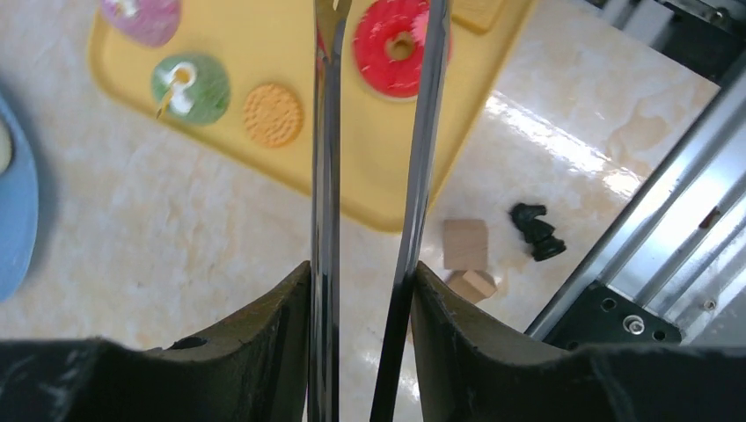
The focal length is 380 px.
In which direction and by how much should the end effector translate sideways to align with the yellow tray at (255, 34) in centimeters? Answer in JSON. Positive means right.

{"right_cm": -8.6}

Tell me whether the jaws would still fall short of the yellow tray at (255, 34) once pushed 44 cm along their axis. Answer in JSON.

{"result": false}

